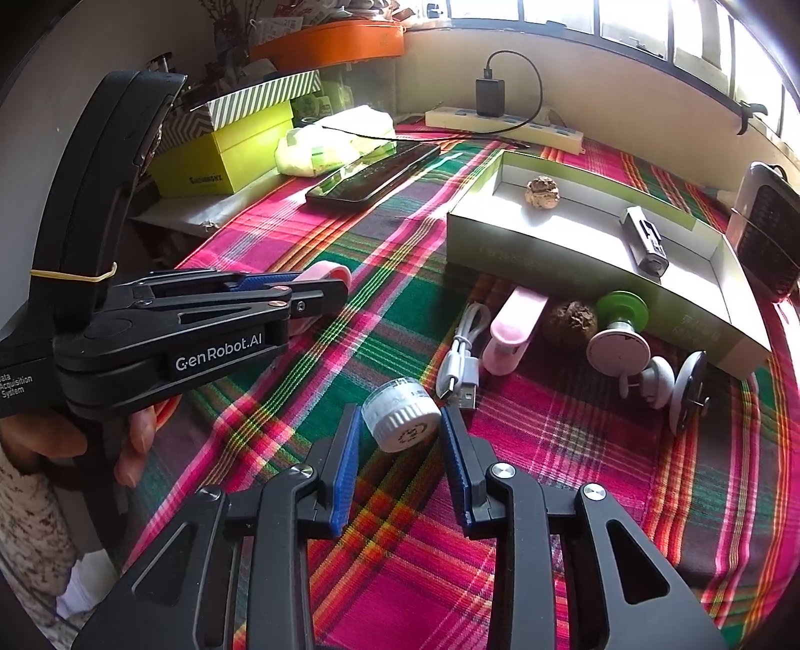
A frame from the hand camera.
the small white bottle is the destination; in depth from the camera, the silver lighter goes closer
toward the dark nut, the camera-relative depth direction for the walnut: closer
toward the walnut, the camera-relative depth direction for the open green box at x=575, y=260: farther
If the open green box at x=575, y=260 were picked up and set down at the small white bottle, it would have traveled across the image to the left.
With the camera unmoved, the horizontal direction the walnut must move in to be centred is left.
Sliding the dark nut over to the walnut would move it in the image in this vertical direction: up.
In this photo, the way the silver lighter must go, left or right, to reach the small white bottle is left.
